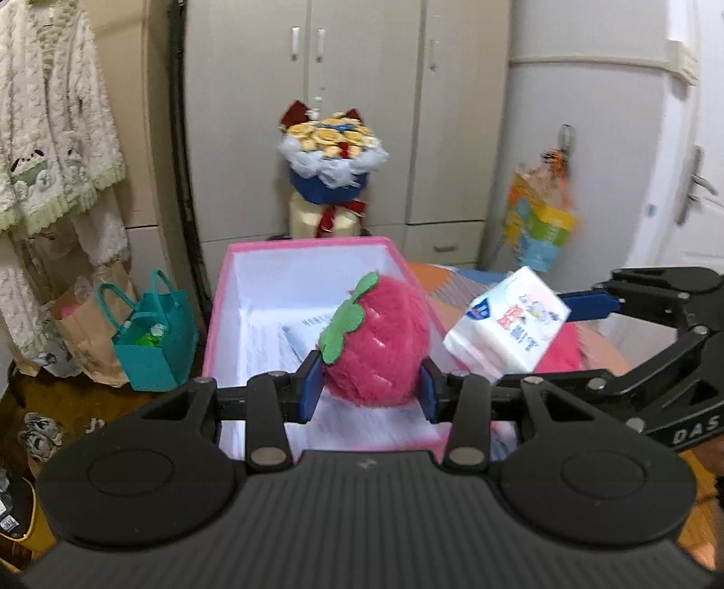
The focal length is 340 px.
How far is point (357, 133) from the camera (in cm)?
75.3
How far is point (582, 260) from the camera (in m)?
0.79
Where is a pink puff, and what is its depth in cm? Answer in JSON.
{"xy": [375, 371], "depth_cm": 13.1}
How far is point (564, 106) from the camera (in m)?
0.78
